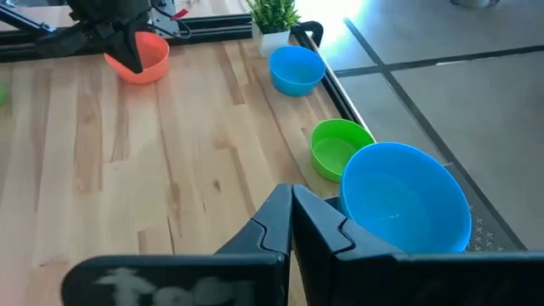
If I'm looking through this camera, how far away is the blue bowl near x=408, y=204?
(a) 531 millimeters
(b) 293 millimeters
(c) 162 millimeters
b

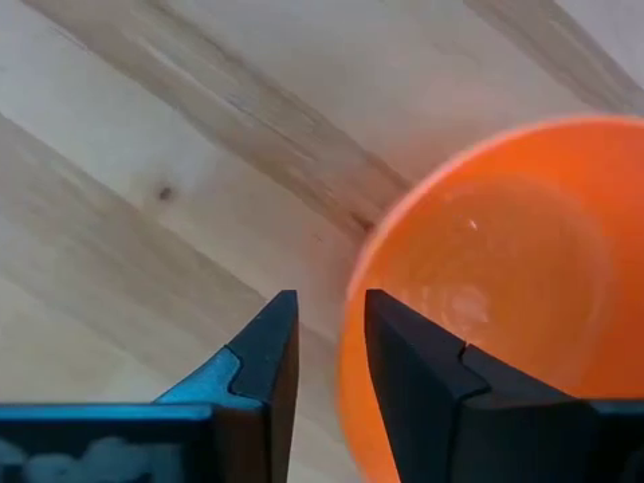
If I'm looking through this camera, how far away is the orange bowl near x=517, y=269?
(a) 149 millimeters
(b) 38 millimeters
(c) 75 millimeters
a

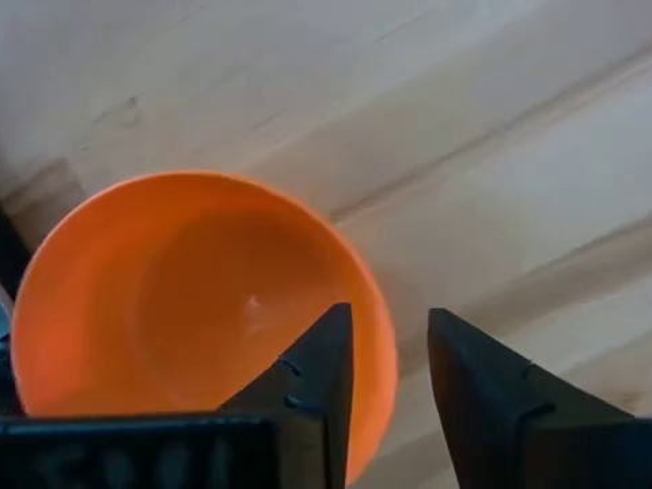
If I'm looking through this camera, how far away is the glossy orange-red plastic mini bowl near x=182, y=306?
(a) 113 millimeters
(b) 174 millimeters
b

